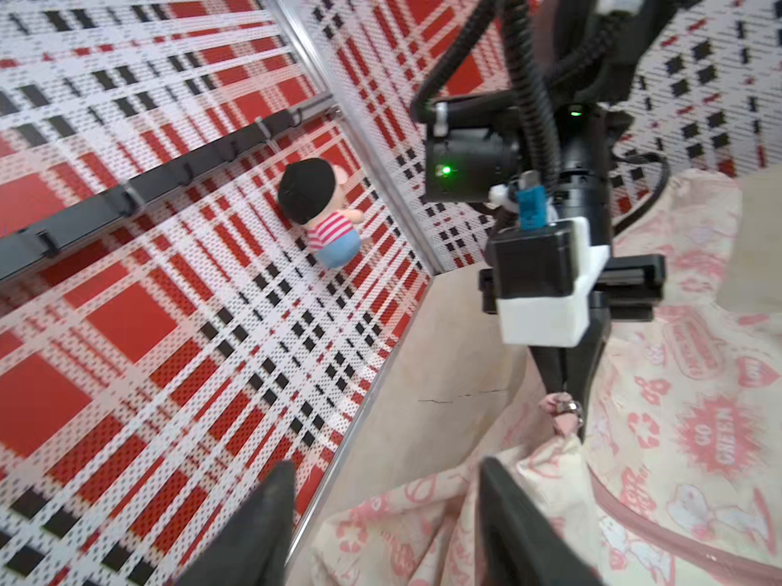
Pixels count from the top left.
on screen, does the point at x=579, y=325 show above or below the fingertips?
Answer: above
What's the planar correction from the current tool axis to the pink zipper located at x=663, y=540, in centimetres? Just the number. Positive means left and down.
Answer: (-20.4, +17.3)
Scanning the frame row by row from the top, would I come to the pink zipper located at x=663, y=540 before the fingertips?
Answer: no
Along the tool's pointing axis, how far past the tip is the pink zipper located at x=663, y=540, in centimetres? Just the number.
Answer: 7.4
